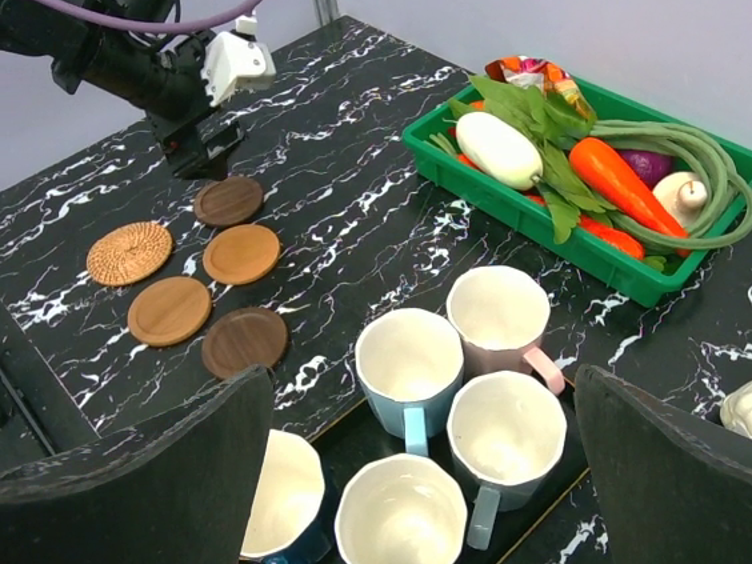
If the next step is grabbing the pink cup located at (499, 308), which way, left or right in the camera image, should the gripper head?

Right

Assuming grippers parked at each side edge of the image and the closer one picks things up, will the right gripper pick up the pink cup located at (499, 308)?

Yes

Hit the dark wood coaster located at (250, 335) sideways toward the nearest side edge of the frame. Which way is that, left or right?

Left

